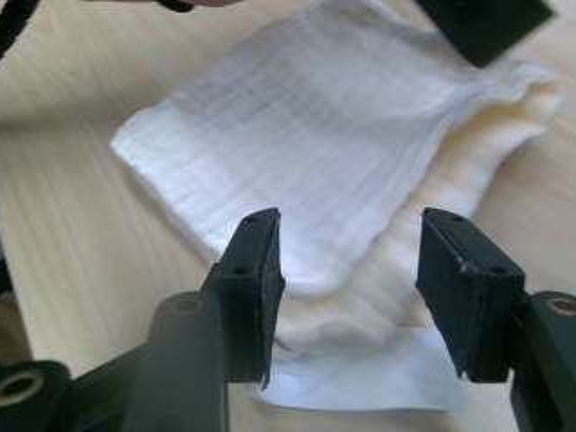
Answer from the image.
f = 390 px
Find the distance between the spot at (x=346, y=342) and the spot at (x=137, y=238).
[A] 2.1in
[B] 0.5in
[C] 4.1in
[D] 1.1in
C

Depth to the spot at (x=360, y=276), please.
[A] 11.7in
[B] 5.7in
B

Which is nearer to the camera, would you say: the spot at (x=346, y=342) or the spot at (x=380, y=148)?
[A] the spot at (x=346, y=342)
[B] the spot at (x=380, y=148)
A

